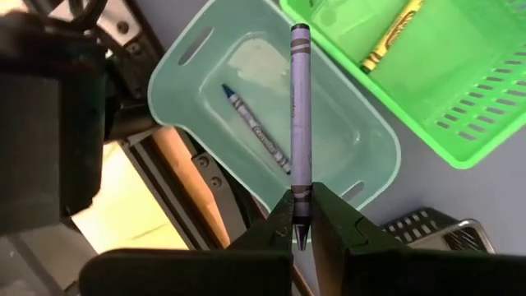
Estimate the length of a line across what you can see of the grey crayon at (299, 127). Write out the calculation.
Real size ≈ 8.8 cm
Endpoints: (299, 24), (301, 249)
Size in pixels = √((301 - 299)² + (249 - 24)²) = 225 px
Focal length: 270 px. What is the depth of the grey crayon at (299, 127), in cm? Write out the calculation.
Depth = focal length · real size / size in pixels = 270 · 8.8 / 225 = 10.6 cm
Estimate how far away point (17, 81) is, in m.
0.082
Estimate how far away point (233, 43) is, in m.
0.212
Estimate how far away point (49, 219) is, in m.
0.105
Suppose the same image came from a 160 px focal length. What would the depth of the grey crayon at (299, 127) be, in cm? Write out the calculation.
Depth = focal length · real size / size in pixels = 160 · 8.8 / 225 = 6.3 cm
